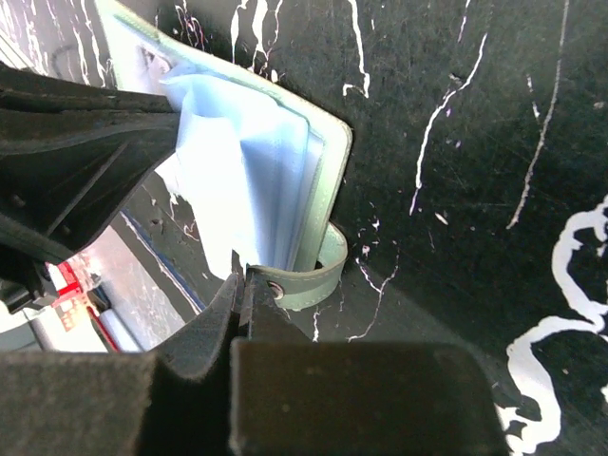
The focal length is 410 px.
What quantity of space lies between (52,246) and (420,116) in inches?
5.56

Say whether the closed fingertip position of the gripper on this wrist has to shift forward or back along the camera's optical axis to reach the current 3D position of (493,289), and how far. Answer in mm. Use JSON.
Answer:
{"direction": "back", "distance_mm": 24}

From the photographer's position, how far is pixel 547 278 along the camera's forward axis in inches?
4.34

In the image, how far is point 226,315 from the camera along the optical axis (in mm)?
96

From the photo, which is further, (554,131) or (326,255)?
(326,255)

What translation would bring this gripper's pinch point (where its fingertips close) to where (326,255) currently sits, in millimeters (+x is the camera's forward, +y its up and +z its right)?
(21, 8, 30)

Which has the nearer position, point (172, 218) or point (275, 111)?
point (275, 111)

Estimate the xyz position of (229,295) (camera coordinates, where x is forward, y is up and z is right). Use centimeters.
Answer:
(11.3, -1.9, -2.1)

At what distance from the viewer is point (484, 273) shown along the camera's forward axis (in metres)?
0.123

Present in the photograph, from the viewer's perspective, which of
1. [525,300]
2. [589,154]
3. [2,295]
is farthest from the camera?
[2,295]

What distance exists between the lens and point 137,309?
1.776 ft

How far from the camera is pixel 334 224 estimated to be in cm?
16.3

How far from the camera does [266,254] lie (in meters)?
0.187

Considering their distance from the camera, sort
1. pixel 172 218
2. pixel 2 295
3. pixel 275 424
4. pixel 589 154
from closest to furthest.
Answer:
pixel 275 424 → pixel 589 154 → pixel 2 295 → pixel 172 218

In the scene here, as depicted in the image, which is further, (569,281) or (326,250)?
(326,250)

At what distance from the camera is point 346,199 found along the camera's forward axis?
0.501 ft

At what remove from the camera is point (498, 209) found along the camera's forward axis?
112 millimetres

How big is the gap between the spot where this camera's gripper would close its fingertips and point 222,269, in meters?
0.092

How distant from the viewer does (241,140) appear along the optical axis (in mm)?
169

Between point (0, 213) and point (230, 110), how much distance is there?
9.2cm

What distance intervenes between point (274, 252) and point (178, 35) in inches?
4.42

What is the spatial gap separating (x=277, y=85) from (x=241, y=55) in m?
0.025

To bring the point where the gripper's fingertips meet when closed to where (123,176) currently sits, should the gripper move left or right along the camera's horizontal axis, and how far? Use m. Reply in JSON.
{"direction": "left", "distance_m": 0.058}

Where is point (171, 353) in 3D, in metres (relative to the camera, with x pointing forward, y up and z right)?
(0.073, -0.023, -0.024)

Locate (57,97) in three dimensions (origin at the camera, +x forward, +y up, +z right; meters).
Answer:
(0.139, 0.047, -0.088)

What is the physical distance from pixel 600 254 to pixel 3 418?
114 millimetres
